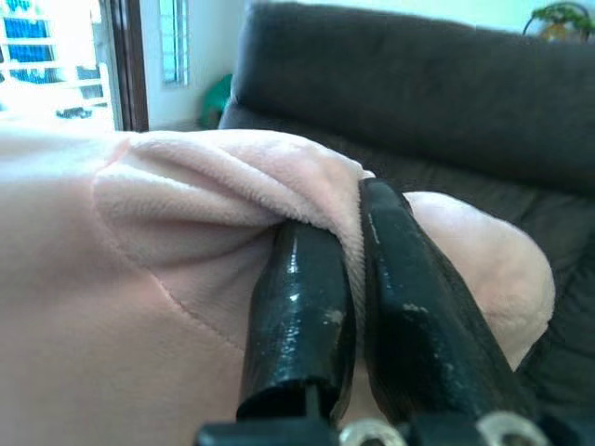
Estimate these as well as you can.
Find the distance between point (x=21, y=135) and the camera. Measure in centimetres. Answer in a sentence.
Seen from the camera, point (x=21, y=135) lies at a depth of 9.2 centimetres.
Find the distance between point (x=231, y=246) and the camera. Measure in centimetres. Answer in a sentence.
Seen from the camera, point (x=231, y=246) lies at a depth of 7.9 centimetres.
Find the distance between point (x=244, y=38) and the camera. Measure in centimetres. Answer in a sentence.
Seen from the camera, point (x=244, y=38) lies at a depth of 70.1 centimetres.
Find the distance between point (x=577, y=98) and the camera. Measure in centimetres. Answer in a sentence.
Seen from the camera, point (x=577, y=98) lies at a depth of 51.7 centimetres.
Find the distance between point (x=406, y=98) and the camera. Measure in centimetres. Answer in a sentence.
Seen from the camera, point (x=406, y=98) lies at a depth of 58.5 centimetres.
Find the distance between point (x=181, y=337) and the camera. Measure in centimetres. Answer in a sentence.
Seen from the camera, point (x=181, y=337) lies at a depth of 8.1 centimetres.
